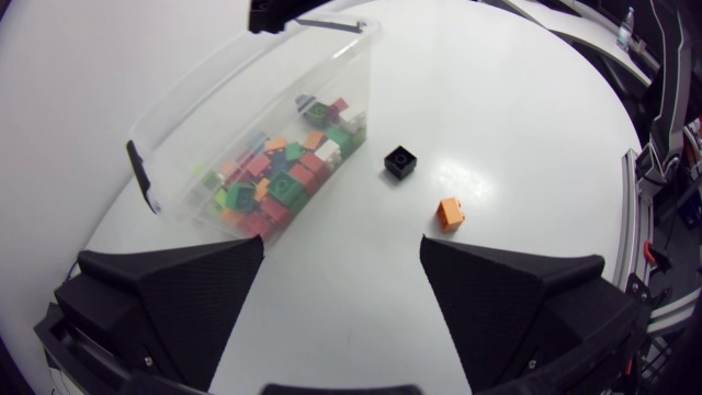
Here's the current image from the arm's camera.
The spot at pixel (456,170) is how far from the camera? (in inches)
12.5
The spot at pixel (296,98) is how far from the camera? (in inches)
7.4
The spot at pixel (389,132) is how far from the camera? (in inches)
14.6
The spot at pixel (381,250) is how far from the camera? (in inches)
11.1
